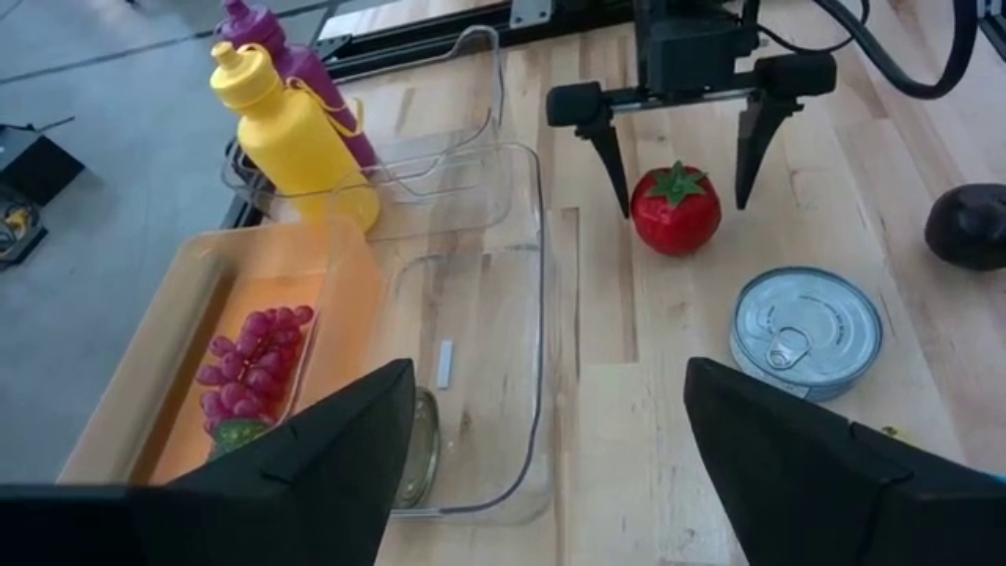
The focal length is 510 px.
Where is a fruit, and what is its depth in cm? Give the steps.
Location: (676, 202)
Endpoints: (661, 168), (690, 251)
Span in the image = sqrt((690 - 661)**2 + (251 - 168)**2) = 88 px
Physical span ~ 6.6 cm
Depth = focal length * physical span / span in the image = 510 * 6.6 / 88 = 38.2 cm
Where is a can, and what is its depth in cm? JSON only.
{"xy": [805, 329], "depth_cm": 32.1}
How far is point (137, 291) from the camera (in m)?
1.961
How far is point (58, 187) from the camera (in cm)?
254.7
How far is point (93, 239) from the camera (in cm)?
224.0
